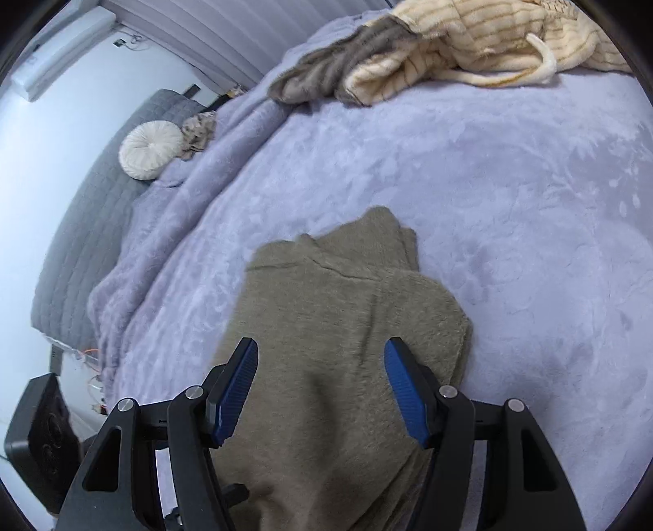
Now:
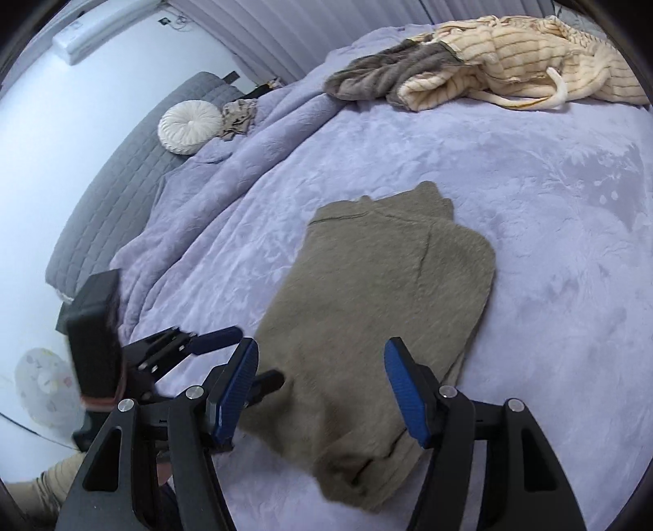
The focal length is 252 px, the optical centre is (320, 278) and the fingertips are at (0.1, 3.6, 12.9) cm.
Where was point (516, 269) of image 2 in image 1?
[509, 333]
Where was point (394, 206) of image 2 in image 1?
[336, 246]
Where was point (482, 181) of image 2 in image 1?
[458, 195]
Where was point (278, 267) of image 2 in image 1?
[225, 319]
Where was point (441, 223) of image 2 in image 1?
[390, 279]
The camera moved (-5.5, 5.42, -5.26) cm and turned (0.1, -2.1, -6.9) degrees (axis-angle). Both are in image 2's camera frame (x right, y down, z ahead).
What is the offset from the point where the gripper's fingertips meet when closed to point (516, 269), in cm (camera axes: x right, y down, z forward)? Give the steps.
Same point in image 1: (509, 333)
Lens distortion: too large to triangulate
Estimated depth ≈ 16.4 cm
Right of the camera ≈ 16.6 cm
Down from the camera ≈ -0.8 cm
From the fingertips = (right, down, depth) − fingertips = (16.6, -0.8, 16.4) − (0.1, 3.6, 12.9) = (16.5, -4.4, 3.5) cm
Between the fingers? no
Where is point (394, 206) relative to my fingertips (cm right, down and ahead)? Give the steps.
Same point in image 1: (336, 246)
Lens distortion: too large to triangulate
Estimated depth ≈ 25.2 cm
Right of the camera ≈ 7.9 cm
Down from the camera ≈ -7.7 cm
From the fingertips = (right, down, depth) − fingertips = (7.9, -7.7, 25.2) − (0.1, 3.6, 12.9) = (7.8, -11.3, 12.3) cm
Between the fingers? no
